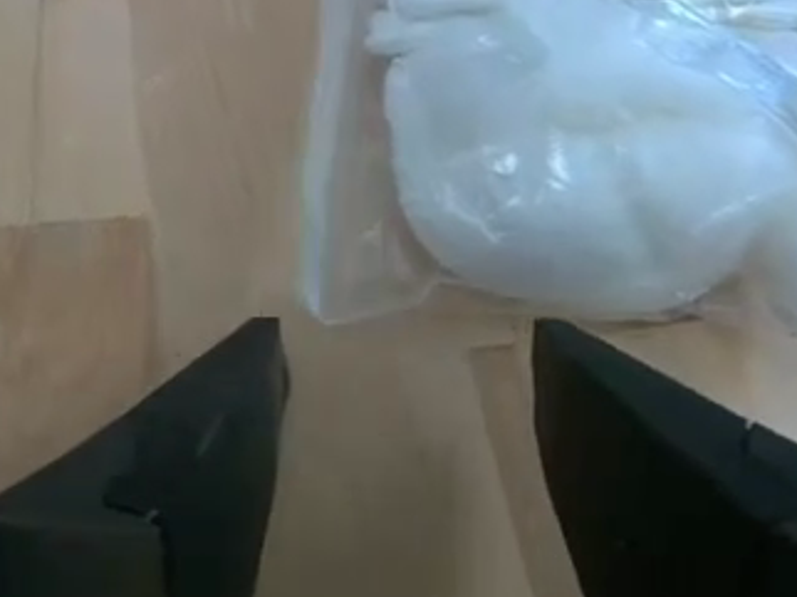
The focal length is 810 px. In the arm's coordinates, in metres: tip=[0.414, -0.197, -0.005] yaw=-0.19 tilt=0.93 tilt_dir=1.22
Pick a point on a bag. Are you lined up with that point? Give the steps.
Bag: at (617, 174)
Where the gripper would land if lowered vertically: (403, 378)
Gap right in the image ≈ 0.022 m
Gap up in the image ≈ 0.018 m
Image right, in the arm's axes = (cos(yaw), sin(yaw)) = (cos(-0.19), sin(-0.19)) = (0.982, -0.189)
Image up, in the arm's axes = (-sin(yaw), cos(yaw)) = (0.189, 0.982)
Move = gap right × image right + gap up × image up = 0.022 × (0.982, -0.189) + 0.018 × (0.189, 0.982) = (0.025, 0.014) m
Target = tip + move = (0.414, -0.197) + (0.025, 0.014) = (0.439, -0.183) m
Distance to move = √(0.025² + 0.014²) = 0.029 m
Lined up (within 0.02 m)? 0.029 ≥ 0.02, so no
